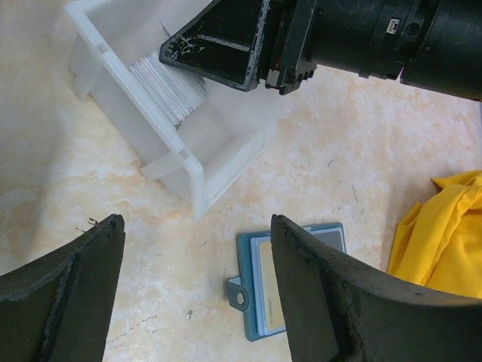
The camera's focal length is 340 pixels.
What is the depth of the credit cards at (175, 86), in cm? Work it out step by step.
True size ≈ 5.2 cm
Edges: (148, 54), (194, 109)
Size in pixels = √((194 − 148)² + (109 − 54)²) = 72 px
Distance = focal length × true size ÷ size in pixels = 340 × 5.2 ÷ 72 = 24.6 cm
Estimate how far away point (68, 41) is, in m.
0.293
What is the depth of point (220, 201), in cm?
34.0
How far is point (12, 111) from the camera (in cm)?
26.2
